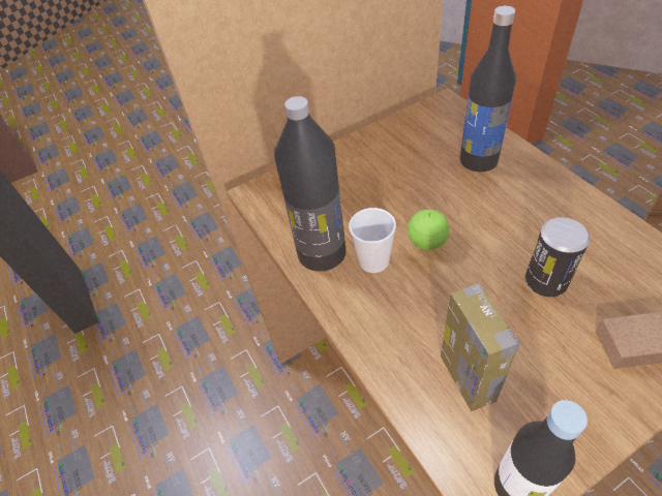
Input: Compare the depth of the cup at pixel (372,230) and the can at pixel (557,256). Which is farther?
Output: cup
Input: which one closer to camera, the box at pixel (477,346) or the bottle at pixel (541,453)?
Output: bottle
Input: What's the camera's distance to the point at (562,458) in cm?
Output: 48.4
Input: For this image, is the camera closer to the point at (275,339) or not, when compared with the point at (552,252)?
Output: No.
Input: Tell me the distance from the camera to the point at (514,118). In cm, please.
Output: 223.6
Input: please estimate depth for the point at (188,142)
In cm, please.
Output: 254.0
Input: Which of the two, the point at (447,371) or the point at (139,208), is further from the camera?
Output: point at (139,208)
